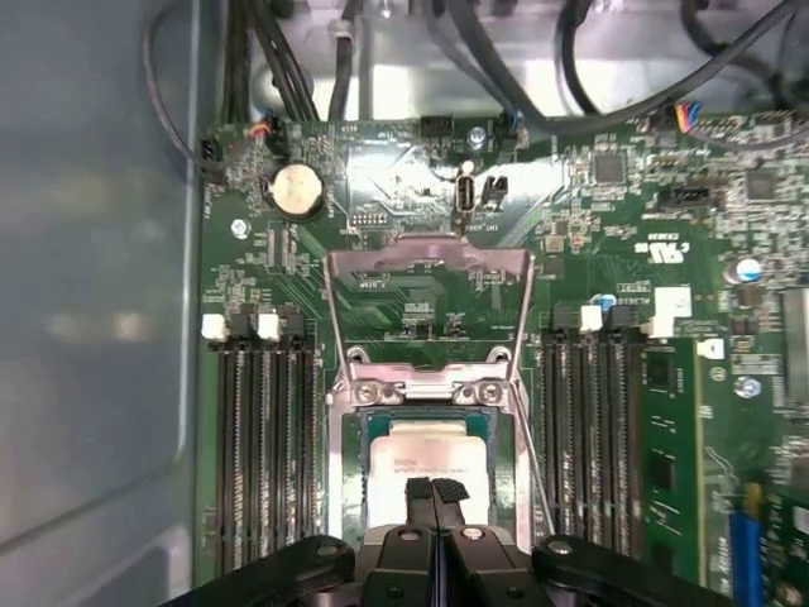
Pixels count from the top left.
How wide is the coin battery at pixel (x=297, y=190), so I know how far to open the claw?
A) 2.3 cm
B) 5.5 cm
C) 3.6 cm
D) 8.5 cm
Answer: A
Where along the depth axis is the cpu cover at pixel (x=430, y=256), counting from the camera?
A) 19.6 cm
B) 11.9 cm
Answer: A
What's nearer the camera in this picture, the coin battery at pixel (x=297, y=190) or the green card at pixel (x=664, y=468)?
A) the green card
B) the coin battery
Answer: A
